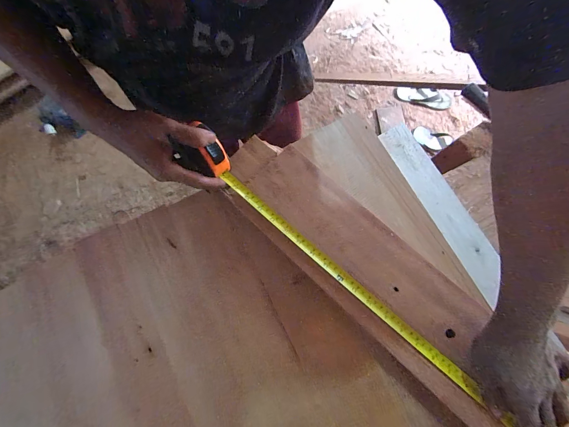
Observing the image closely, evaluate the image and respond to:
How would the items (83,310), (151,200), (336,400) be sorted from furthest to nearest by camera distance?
(151,200) → (83,310) → (336,400)

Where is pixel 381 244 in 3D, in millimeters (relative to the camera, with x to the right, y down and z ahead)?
(142, 46, 391)

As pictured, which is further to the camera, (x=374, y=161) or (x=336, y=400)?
(x=374, y=161)

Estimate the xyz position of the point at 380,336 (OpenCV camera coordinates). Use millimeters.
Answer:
(131, 167, 363)

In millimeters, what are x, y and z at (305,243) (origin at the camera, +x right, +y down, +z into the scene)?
(30, 44, 386)

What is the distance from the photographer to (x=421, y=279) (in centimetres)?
37.9

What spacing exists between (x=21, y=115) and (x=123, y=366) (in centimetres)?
154.2

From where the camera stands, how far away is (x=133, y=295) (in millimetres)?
415

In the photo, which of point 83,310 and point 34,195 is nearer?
point 83,310

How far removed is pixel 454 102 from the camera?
1.255 metres

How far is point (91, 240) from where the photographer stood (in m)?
0.428

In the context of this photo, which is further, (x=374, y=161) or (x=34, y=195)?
(x=34, y=195)

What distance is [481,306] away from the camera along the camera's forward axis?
1.223ft

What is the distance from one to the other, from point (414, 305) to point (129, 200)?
4.221 ft

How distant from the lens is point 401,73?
1.294 meters

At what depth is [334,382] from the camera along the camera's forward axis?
0.384 meters

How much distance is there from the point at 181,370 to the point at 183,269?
0.474 ft

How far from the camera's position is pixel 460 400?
0.341 meters

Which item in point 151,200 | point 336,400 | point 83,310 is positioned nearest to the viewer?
point 336,400

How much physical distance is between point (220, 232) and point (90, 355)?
0.854ft

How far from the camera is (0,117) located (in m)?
1.302

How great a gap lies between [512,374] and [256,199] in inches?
14.67

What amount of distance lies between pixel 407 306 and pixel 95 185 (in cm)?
144.8
